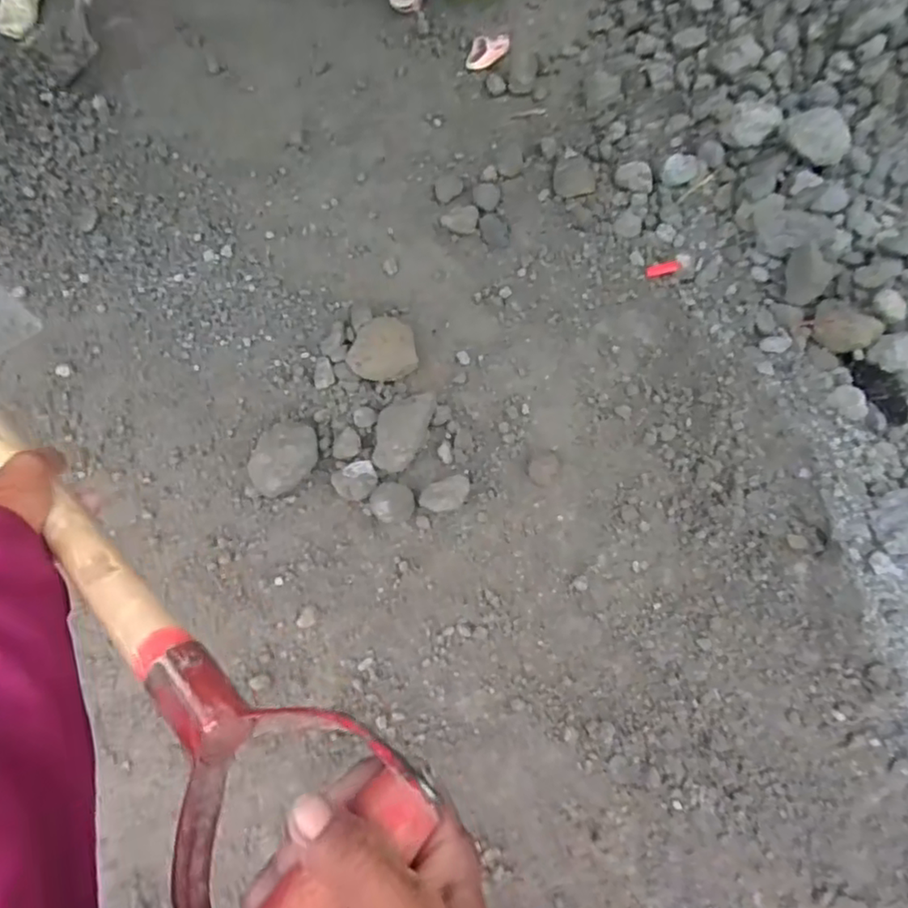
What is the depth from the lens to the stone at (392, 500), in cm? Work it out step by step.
Edge pixels: (368, 502), (415, 502)
True size across the view ~ 9.8 cm
Size in the image = 415 - 368 = 47 px
Focal length ~ 630 px
Distance = focal length * true size / size in the image = 630 * 9.8 / 47 = 131.4 cm
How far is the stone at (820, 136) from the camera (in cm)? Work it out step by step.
Edge pixels: (781, 136), (851, 136)
True size across the view ~ 14.8 cm
Size in the image = 851 - 781 = 70 px
Distance = focal length * true size / size in the image = 630 * 14.8 / 70 = 133.2 cm
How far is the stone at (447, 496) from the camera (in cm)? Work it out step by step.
Edge pixels: (419, 505), (470, 485)
True size across the view ~ 11.5 cm
Size in the image = sqrt((470 - 419)**2 + (505 - 485)**2) = 55 px
Distance = focal length * true size / size in the image = 630 * 11.5 / 55 = 131.7 cm
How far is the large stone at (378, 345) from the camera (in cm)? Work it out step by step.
Edge pixels: (345, 357), (418, 357)
True size across the view ~ 16.4 cm
Size in the image = 418 - 345 = 73 px
Distance = focal length * true size / size in the image = 630 * 16.4 / 73 = 141.5 cm
